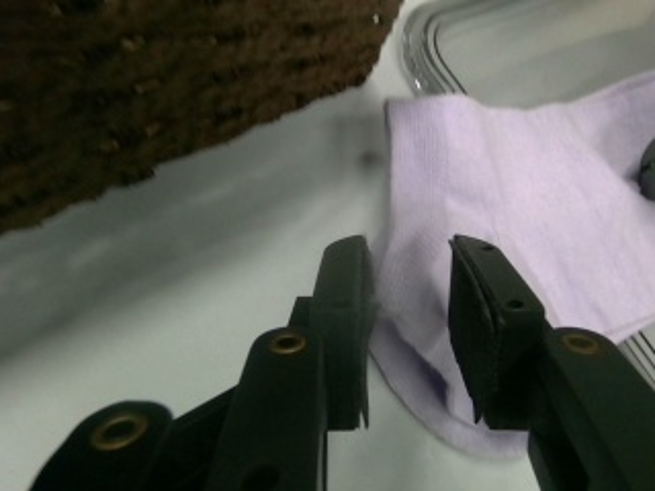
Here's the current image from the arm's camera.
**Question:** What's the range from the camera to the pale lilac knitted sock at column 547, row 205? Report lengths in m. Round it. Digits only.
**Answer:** 0.14

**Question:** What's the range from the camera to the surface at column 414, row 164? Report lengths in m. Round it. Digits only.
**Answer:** 0.12

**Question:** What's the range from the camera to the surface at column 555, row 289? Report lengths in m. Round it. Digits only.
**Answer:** 0.12

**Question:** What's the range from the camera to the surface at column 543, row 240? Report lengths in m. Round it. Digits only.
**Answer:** 0.13

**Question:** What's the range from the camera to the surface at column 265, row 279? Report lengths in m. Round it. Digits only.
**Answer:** 0.13

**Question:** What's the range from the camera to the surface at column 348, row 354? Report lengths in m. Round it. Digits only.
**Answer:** 0.07

